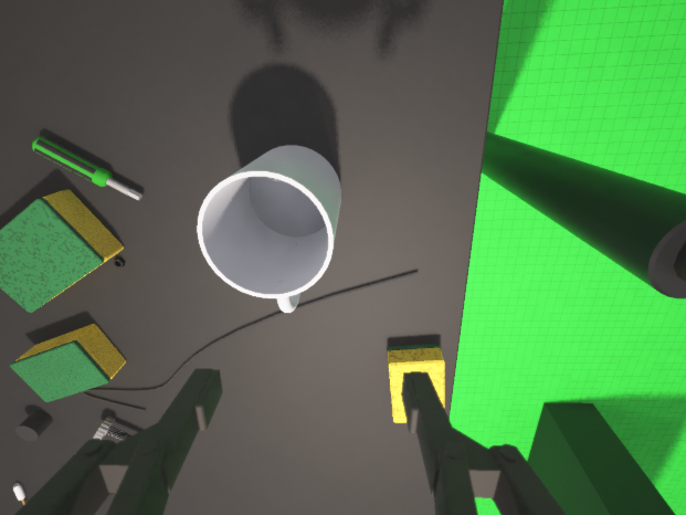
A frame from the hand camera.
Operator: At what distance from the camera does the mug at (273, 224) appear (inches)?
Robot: Depth: 13.4 in.
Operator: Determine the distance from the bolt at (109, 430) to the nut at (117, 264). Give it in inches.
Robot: Straight line: 9.8 in.
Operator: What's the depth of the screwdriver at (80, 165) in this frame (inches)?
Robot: I'd say 12.3 in.
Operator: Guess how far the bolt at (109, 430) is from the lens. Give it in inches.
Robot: About 18.2 in from the camera.
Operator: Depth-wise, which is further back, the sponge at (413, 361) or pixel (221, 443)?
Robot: The more distant is pixel (221, 443).
